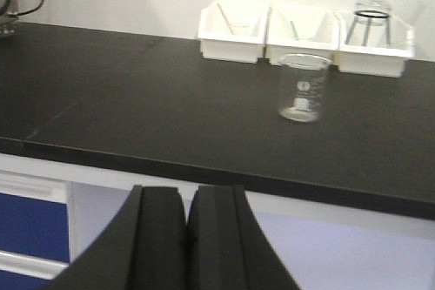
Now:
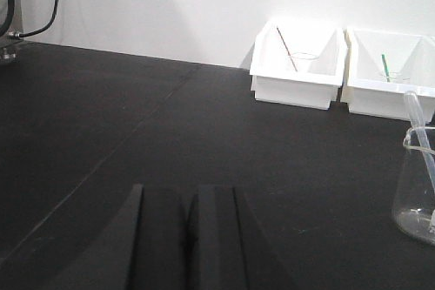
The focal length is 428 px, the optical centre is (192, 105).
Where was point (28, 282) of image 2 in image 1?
[56, 137]
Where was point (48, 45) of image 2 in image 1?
[38, 24]
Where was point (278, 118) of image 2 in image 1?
[218, 68]
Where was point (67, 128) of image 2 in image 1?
[64, 74]
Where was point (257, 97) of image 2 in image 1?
[204, 56]
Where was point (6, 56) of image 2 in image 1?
[5, 31]
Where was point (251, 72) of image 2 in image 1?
[199, 36]
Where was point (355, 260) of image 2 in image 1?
[249, 128]
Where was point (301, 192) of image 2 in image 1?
[224, 102]
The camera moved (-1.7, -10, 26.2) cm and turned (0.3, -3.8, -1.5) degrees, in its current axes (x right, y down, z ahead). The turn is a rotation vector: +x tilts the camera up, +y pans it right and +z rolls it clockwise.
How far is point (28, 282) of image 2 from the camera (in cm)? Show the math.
Same point in image 1: (56, 137)
Lens distortion: small
Without the rotation = (56, 137) rotated by (-0.3, 3.8, 1.5) degrees = (86, 135)
Disparity in y = 135 − 282 = -147 px
Pixels from centre = 135 − 105 = 30 px
Depth = (focal length × move down − pixels from centre × move ahead) ÷ disparity = (428 × (-10) − 30 × 26.2) ÷ (-147) = (-4280 − 786) ÷ (-147) = -5066 ÷ (-147) = 34.5 cm
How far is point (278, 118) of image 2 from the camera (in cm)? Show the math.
Same point in image 1: (218, 68)
Lens distortion: small
Without the rotation = (218, 68) rotated by (-0.3, 3.8, 1.5) degrees = (248, 71)
Disparity in y = 71 − 118 = -47 px
Pixels from centre = 71 − 105 = -34 px
Depth = (focal length × move down − pixels from centre × move ahead) ÷ disparity = (428 × (-10) − (-34) × 26.2) ÷ (-47) = (-4280 − (-890.8)) ÷ (-47) = -3389.2 ÷ (-47) = 72.1 cm
